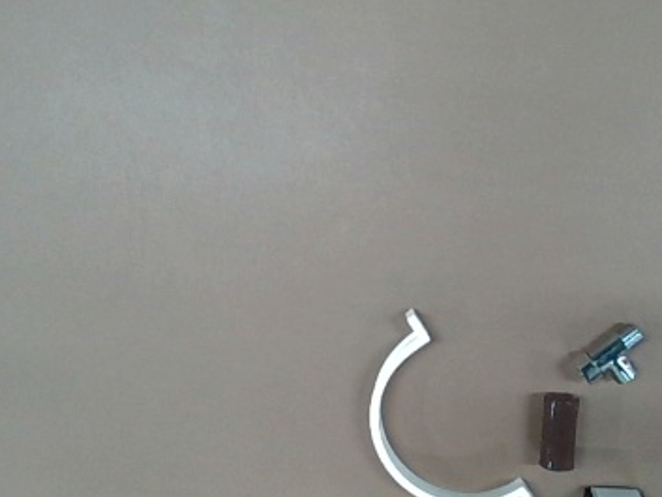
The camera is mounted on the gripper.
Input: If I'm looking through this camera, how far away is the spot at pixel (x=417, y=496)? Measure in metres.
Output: 0.618
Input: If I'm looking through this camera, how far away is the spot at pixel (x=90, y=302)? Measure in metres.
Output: 0.647
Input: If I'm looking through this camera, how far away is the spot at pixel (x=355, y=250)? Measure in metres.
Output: 0.612
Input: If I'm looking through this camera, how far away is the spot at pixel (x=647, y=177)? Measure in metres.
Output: 0.574
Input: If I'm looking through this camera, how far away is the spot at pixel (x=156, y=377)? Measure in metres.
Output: 0.644
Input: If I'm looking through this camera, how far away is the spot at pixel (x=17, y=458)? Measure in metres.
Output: 0.667
